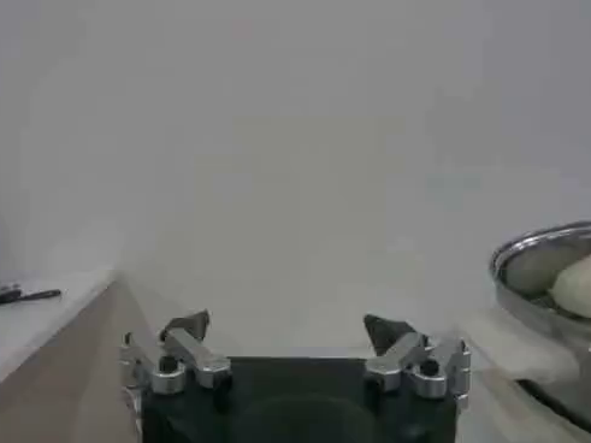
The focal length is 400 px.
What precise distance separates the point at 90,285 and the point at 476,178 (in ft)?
1.998

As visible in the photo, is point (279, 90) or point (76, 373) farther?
point (76, 373)

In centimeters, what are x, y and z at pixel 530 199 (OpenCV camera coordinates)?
(36.8, -3.5, 64.9)

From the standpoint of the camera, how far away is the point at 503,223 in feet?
2.154

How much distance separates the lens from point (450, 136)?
62.5 centimetres

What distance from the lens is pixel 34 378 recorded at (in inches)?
27.38

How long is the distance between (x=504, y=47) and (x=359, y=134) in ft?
0.785

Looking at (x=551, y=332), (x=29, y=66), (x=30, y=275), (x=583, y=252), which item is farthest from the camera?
(x=30, y=275)

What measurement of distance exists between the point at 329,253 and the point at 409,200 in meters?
0.153

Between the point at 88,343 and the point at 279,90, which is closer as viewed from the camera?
the point at 279,90

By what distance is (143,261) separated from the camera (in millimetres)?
652

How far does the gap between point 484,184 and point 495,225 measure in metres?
0.070

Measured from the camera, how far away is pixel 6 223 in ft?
2.055

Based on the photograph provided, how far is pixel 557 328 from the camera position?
0.281 meters

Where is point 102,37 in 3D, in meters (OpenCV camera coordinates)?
(-0.290, -0.276, 0.575)

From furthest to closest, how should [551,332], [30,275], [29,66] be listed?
1. [30,275]
2. [29,66]
3. [551,332]

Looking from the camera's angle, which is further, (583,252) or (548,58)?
(548,58)

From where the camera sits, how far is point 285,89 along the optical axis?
60.2cm

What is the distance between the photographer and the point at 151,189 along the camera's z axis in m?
0.626

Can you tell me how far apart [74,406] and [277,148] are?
60.8cm

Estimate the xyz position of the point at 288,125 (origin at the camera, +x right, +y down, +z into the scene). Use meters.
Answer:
(-0.012, -0.148, 0.614)

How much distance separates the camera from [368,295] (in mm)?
676

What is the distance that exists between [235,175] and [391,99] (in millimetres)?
266
